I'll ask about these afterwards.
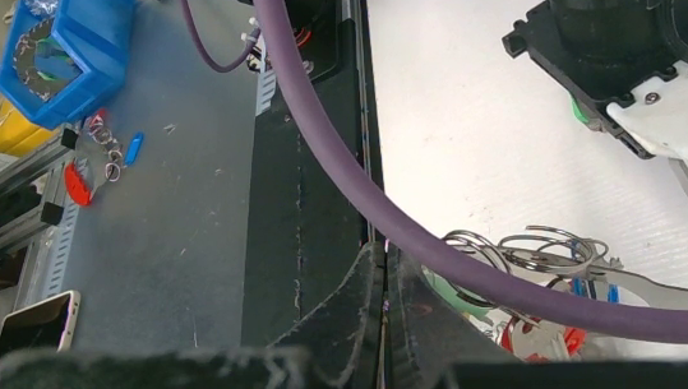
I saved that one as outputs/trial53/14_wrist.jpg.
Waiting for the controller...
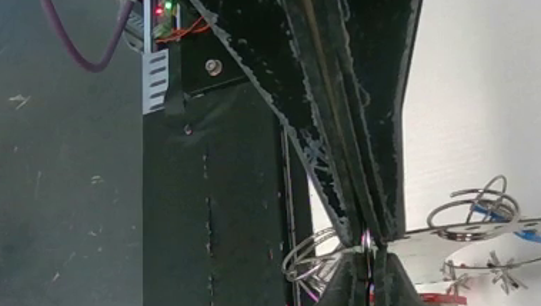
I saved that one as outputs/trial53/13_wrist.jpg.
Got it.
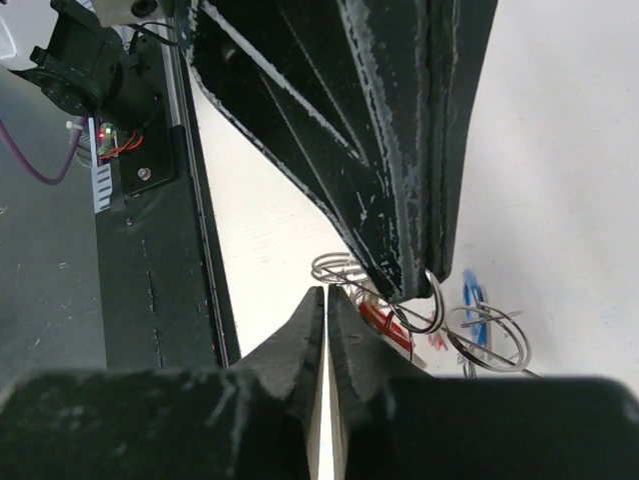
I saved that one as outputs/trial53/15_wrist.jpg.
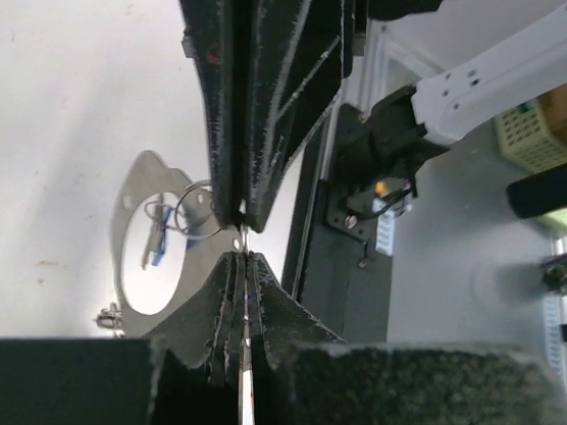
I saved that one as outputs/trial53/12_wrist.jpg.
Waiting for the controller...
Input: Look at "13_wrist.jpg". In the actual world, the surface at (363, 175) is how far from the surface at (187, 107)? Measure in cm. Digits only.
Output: 42.2
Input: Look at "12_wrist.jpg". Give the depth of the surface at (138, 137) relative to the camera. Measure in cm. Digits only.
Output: 45.5
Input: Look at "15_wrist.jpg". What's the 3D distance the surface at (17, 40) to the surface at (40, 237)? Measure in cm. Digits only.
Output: 24.5
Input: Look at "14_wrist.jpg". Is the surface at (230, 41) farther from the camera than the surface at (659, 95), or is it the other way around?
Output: surface at (230, 41)
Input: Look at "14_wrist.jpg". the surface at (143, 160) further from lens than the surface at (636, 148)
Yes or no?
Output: Yes
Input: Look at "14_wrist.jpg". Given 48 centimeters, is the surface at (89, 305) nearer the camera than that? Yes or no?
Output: No
